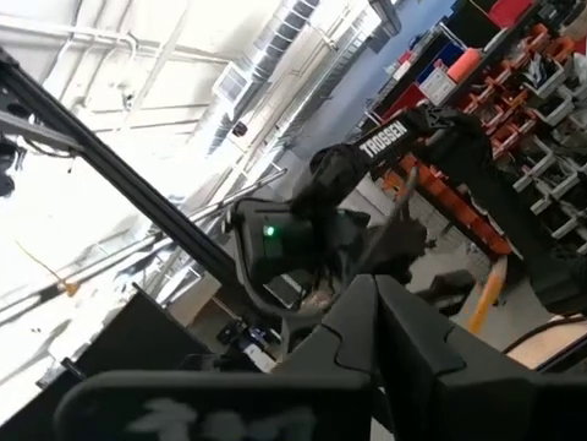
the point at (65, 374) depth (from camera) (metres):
2.02
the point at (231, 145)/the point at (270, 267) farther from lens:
point at (231, 145)
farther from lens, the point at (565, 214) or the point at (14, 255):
point at (14, 255)
